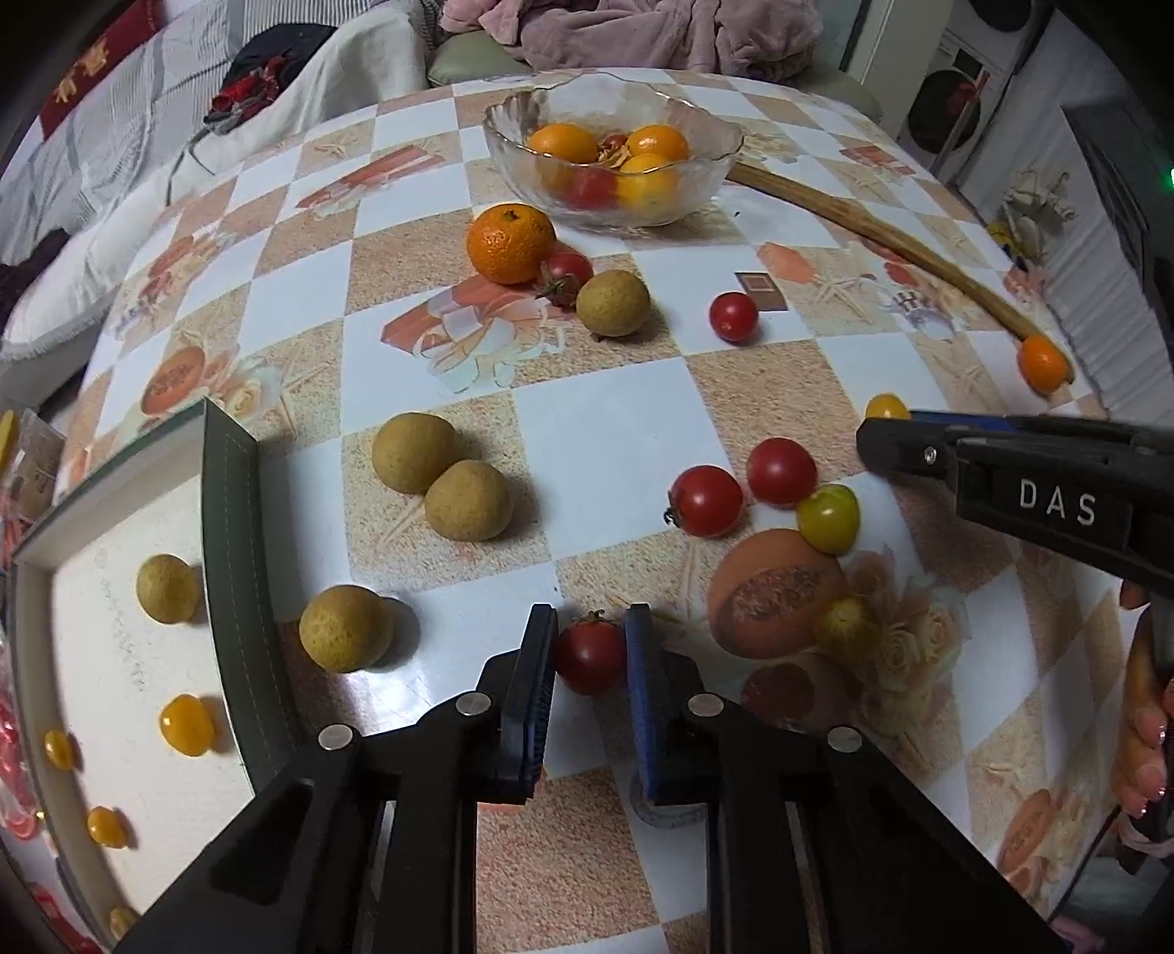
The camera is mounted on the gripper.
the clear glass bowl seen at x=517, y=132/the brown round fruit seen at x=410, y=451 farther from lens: clear glass bowl
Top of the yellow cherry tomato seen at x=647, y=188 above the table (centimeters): 4.4
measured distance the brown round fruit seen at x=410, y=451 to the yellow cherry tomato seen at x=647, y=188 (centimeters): 13.9
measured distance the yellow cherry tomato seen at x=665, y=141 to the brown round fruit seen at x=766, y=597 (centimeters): 22.1
